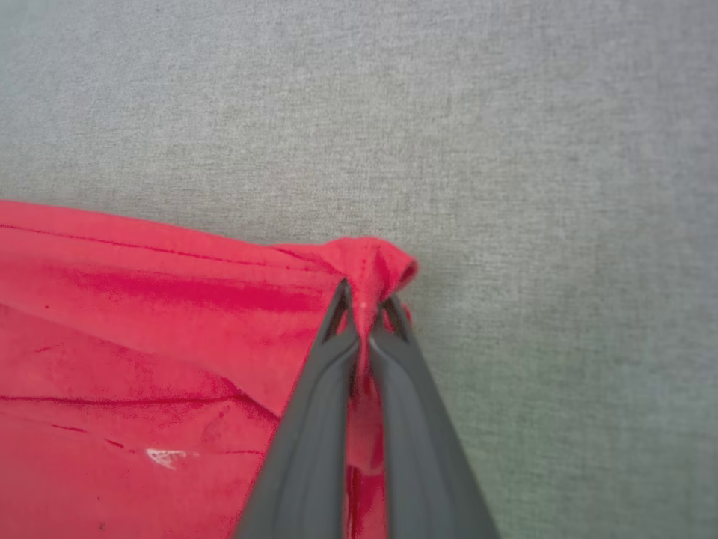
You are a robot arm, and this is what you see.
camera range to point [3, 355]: 18.7 cm
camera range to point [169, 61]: 20.7 cm
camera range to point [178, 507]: 14.7 cm
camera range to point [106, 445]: 16.1 cm
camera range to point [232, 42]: 19.5 cm
